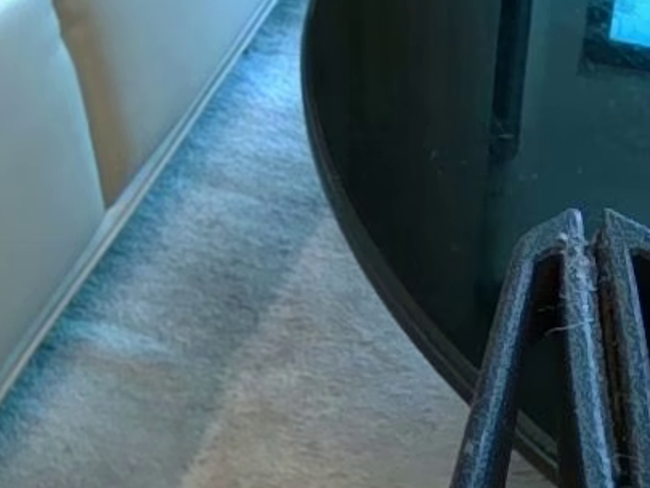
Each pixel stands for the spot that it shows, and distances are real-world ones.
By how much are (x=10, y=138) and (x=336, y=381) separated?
0.377m

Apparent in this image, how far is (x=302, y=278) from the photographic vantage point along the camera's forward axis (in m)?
1.129

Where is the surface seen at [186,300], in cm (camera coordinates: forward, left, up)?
(112.2, 13.9, -6.1)

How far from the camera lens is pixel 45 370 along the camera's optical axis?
1.076 meters

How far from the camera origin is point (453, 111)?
2.016ft

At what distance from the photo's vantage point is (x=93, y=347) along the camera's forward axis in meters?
1.088

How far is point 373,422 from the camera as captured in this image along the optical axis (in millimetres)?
987

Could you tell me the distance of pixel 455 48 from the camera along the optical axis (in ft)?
2.169

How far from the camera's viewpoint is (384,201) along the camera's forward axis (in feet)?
1.832

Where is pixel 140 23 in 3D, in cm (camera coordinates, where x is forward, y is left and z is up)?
(96.9, 15.7, 19.2)

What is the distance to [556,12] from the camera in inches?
27.15

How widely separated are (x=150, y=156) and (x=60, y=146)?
16.4 centimetres

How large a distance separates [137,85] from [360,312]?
0.309 metres

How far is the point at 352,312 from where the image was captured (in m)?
1.089

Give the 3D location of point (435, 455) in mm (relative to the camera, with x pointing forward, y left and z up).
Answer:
(958, -103, -196)
